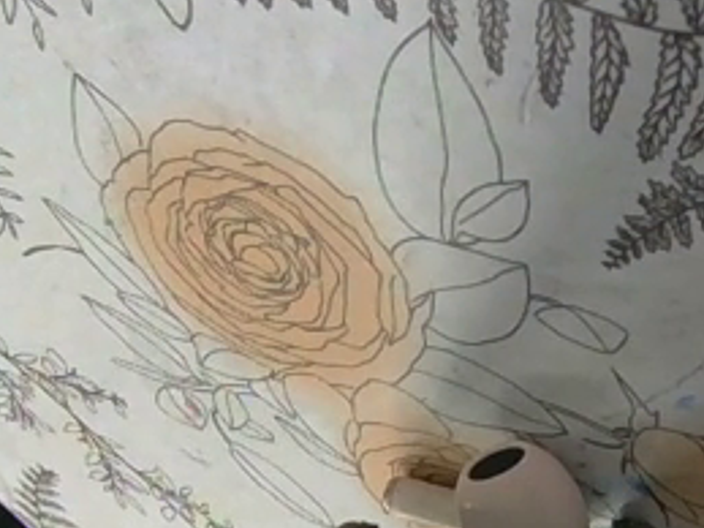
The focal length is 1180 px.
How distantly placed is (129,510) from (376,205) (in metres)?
0.11

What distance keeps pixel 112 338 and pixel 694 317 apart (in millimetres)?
89

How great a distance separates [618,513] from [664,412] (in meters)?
0.02

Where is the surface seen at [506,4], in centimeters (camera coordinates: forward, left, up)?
(10.0, -1.3, 2.1)

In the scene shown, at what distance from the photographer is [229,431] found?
0.17 metres

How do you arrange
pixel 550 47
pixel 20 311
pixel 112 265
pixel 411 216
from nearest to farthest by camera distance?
1. pixel 550 47
2. pixel 411 216
3. pixel 112 265
4. pixel 20 311

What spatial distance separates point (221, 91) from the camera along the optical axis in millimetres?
125

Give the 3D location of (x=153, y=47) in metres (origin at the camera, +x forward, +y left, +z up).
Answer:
(0.125, 0.019, 0.021)

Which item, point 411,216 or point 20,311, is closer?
point 411,216

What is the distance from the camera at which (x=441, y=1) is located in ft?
0.34

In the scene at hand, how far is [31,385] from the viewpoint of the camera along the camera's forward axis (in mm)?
194

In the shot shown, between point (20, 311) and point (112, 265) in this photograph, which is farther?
point (20, 311)

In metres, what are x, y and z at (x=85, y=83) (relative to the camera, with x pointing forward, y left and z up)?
(0.134, 0.028, 0.019)

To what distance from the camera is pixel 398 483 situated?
159mm

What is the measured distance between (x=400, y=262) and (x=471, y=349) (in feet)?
0.04

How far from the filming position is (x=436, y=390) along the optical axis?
0.14 metres

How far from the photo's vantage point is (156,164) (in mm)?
138

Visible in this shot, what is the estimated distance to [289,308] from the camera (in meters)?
0.14

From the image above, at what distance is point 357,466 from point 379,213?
0.165ft

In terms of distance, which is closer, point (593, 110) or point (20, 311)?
point (593, 110)

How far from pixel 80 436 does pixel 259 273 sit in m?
0.07

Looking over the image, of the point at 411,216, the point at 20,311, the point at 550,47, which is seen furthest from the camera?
the point at 20,311

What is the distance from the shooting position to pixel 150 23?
0.12 m
